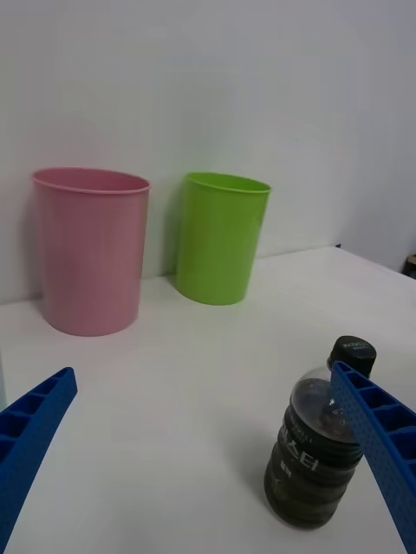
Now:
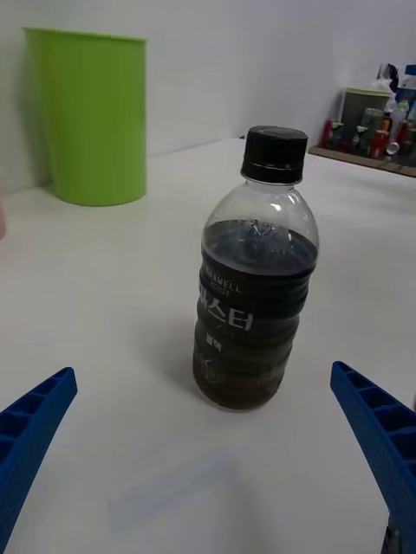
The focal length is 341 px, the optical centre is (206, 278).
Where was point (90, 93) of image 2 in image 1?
[222, 225]
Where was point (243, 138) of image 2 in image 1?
[339, 247]
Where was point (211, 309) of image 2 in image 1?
[289, 446]
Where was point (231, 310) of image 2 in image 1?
[304, 453]
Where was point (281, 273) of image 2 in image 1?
[343, 440]
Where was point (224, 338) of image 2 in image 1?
[294, 469]
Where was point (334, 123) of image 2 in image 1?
out of view
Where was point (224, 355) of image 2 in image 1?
[291, 481]
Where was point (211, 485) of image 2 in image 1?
out of view
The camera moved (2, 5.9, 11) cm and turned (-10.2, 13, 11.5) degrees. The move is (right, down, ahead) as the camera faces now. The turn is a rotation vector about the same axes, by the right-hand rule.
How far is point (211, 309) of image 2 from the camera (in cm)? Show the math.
Match in image 1: (289, 446)
Lens distortion: small
Without the rotation = (289, 446) rotated by (10.2, -13, -11.5) degrees = (230, 361)
Parallax in y = 361 - 309 = 52 px
Pixels from centre = 361 - 278 = 83 px
Depth = (focal length × move down - pixels from centre × move ahead) / parallax = (341 × 5.9 - 83 × 11) / 52 = (2011.9 - 913) / 52 = 1098.9 / 52 = 21.1 cm
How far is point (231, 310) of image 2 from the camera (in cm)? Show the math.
Match in image 1: (304, 453)
Lens distortion: small
Without the rotation = (304, 453) rotated by (10.2, -13, -11.5) degrees = (244, 364)
Parallax in y = 364 - 310 = 54 px
Pixels from centre = 364 - 278 = 86 px
Depth = (focal length × move down - pixels from centre × move ahead) / parallax = (341 × 5.9 - 86 × 11) / 54 = (2011.9 - 946) / 54 = 1065.9 / 54 = 19.7 cm
